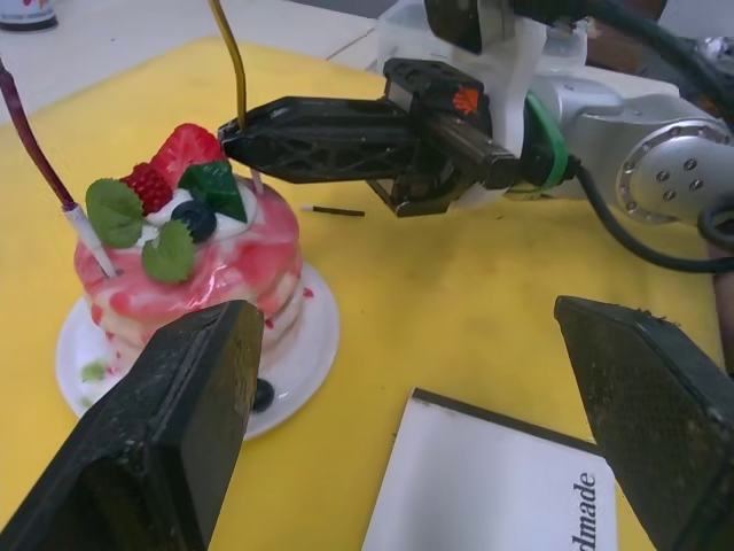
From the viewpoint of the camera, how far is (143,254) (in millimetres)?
132

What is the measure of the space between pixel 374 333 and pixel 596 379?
0.14 metres

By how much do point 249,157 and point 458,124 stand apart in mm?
81

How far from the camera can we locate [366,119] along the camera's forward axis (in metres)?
0.18

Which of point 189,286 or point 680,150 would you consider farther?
point 680,150

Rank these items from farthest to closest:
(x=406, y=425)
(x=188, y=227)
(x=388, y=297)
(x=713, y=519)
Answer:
(x=388, y=297)
(x=406, y=425)
(x=188, y=227)
(x=713, y=519)

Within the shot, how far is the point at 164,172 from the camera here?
149mm

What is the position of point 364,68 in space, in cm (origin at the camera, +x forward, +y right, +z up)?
(49.5, -0.6, 23.2)

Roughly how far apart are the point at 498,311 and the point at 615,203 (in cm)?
8.7

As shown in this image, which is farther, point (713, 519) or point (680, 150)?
point (680, 150)

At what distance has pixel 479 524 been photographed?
15.5cm

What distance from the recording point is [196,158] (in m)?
0.15

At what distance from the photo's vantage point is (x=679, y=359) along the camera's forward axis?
6.6 centimetres

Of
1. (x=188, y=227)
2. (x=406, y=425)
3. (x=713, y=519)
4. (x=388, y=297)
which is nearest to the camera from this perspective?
(x=713, y=519)

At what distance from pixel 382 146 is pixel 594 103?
120mm

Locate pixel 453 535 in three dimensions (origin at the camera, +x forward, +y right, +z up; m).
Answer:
(0.152, 0.029, -0.088)

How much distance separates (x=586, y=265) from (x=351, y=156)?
0.17 m

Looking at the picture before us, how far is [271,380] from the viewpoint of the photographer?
0.18m

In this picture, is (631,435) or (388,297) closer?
(631,435)

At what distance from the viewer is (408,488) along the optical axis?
0.527ft

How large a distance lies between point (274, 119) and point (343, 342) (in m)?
0.10

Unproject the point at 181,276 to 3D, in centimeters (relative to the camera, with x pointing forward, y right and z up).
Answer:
(13.1, -5.5, 0.0)

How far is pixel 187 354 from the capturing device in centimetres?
6.9
